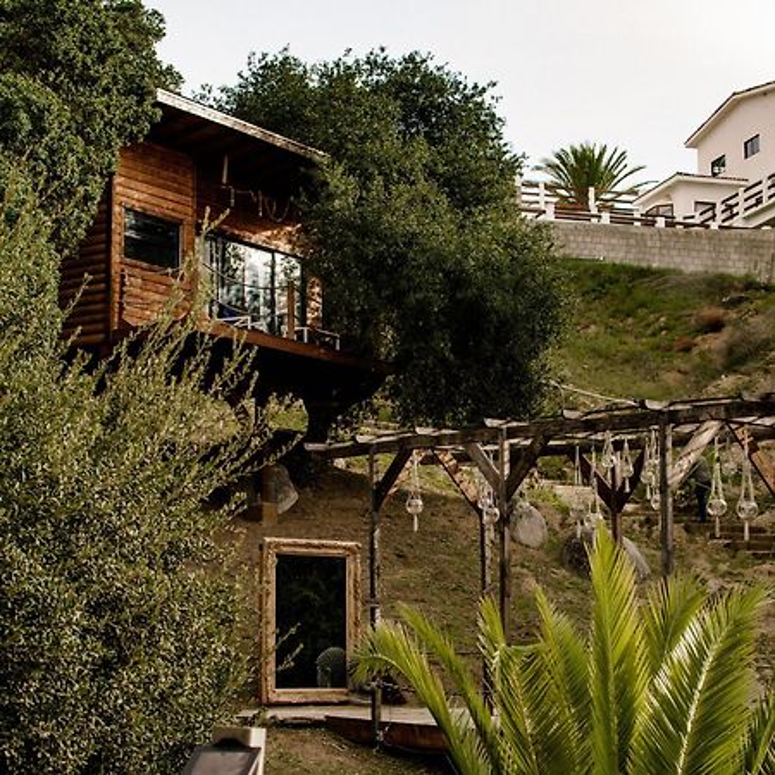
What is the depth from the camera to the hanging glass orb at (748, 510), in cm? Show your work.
Edge pixels: (735, 509), (758, 509)
Actual size across the line of sight: about 20.2 cm
Size in the image = 758 - 735 = 23 px
Focal length: about 1390 px
Distance = focal length * actual size / size in the image = 1390 * 20.2 / 23 = 1220.8 cm
